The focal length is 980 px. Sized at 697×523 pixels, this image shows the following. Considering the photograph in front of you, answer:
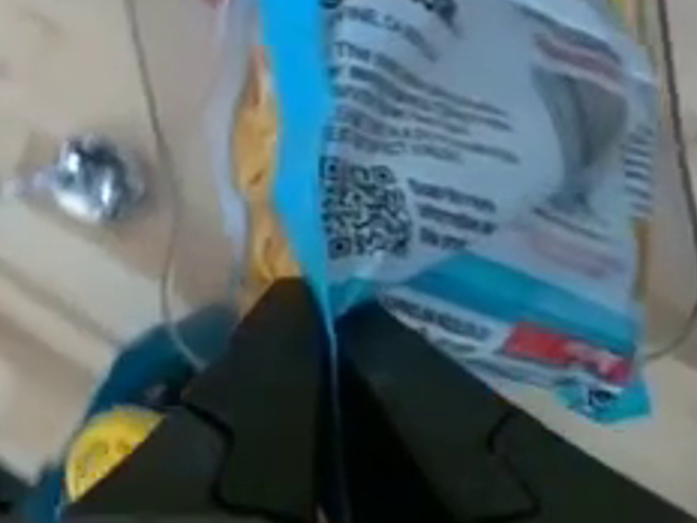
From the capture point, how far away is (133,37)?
416 mm

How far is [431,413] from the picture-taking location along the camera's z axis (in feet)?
0.246

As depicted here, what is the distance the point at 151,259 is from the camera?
1.471ft

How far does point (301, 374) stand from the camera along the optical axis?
0.266 ft

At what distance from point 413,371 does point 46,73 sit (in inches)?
15.35

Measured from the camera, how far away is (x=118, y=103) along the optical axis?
16.83 inches

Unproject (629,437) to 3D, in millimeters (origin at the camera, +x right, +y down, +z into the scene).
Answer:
(111, 69, 419)

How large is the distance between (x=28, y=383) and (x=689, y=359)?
1.006ft

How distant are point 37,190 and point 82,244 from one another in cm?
3.4

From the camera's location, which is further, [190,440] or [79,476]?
[79,476]

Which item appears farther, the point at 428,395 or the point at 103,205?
the point at 103,205

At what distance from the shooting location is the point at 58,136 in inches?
17.35

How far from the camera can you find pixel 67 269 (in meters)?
0.462

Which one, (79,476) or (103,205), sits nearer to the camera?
(79,476)

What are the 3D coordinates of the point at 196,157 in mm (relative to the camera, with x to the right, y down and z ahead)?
(-68, -46, 425)

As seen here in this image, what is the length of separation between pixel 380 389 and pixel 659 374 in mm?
350

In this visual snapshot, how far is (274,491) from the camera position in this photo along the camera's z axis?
6.3 centimetres
